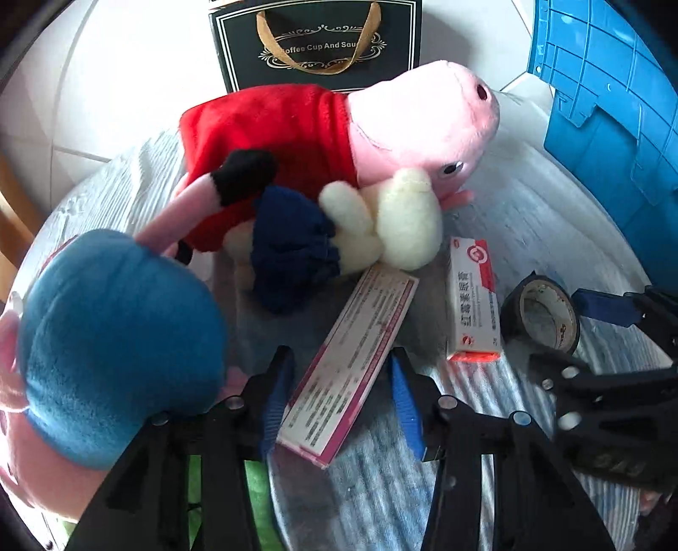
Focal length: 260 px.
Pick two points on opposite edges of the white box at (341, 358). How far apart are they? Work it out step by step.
Physical size ≈ 2.7 cm
Edge pixels: (321, 347), (376, 376)
Apparent size = √((376 - 321)² + (376 - 347)²) = 62 px
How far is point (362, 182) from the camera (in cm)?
11.4
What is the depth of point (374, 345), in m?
0.111
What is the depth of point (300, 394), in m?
0.101
